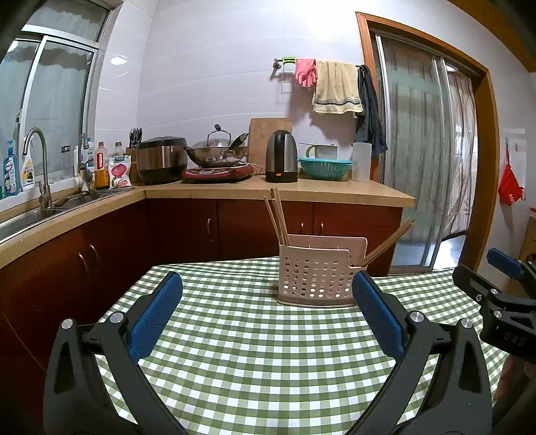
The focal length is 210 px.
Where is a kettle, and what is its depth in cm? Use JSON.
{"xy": [281, 157], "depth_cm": 84.1}
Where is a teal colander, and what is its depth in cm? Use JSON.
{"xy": [323, 167], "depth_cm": 96.1}
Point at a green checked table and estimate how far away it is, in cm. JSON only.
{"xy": [255, 351], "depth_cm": 30.0}
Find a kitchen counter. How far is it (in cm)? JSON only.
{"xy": [313, 190], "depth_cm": 72.5}
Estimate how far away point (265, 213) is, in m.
0.763
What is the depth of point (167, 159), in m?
0.915
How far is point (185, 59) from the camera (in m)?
1.104
